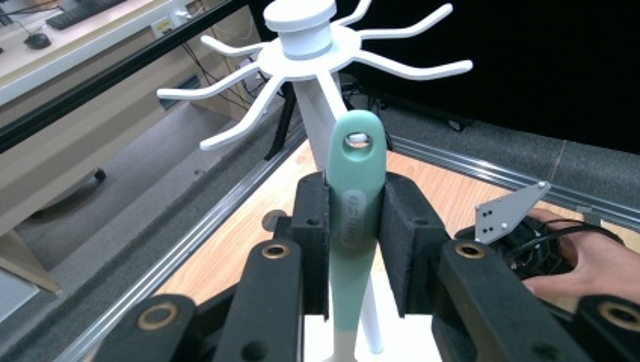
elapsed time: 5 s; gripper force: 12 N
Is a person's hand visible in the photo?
Yes, part of a person's hand can be seen.

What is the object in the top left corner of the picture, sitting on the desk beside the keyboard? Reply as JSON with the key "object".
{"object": "computer mouse"}

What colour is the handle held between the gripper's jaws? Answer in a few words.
Pale green

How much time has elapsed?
The elapsed time is 5 s.

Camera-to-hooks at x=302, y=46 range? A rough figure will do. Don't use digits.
Thirteen centimetres

